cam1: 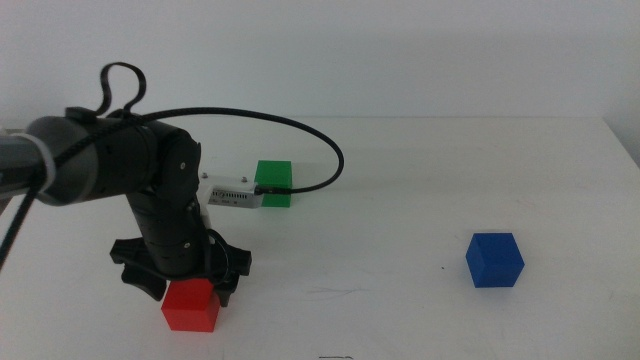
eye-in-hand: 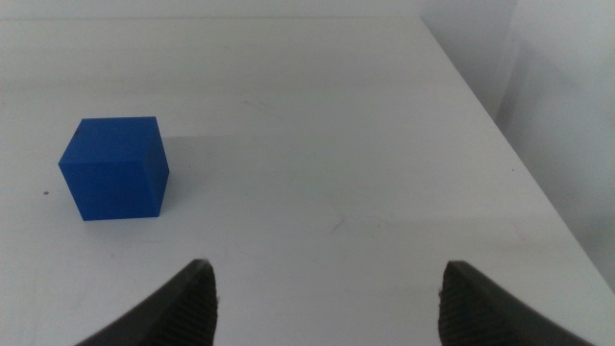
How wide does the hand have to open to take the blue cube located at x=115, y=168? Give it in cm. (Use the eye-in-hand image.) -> 7.2 cm.
